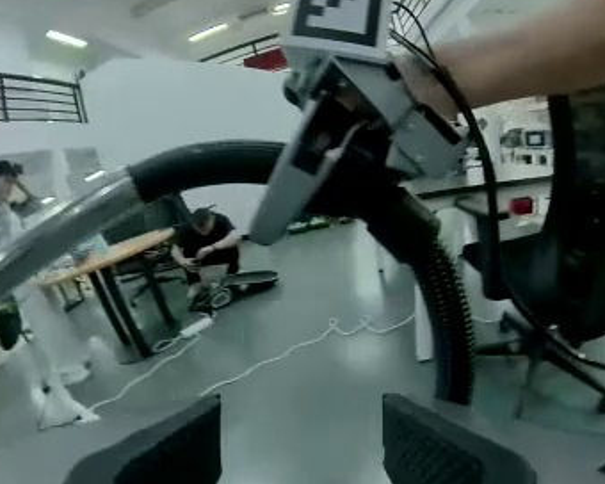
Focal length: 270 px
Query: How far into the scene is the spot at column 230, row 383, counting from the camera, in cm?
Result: 127.3 cm.
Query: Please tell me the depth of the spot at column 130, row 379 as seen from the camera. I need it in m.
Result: 1.429 m.
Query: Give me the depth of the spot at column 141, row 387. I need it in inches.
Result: 53.2 in.
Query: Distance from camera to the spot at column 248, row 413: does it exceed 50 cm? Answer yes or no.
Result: Yes.
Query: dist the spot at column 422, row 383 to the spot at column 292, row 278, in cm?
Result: 160.5 cm.
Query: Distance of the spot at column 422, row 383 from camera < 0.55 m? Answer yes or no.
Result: No.
